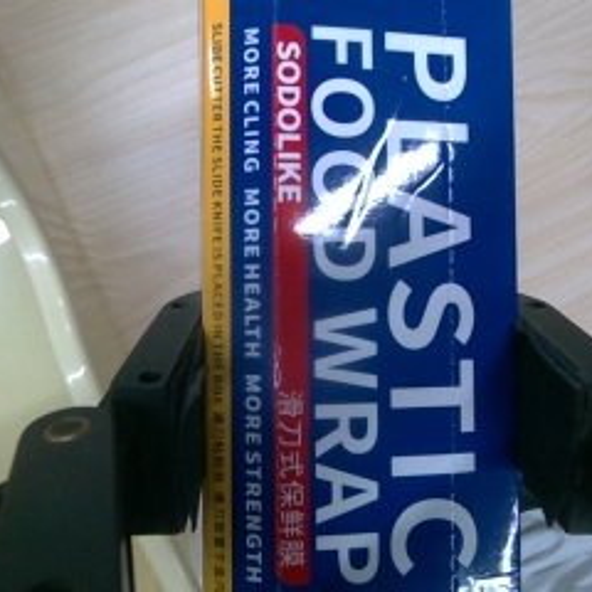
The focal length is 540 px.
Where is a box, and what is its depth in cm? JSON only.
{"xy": [361, 487], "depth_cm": 8.7}
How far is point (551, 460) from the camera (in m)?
0.080
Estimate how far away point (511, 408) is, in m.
0.090
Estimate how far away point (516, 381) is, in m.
0.090
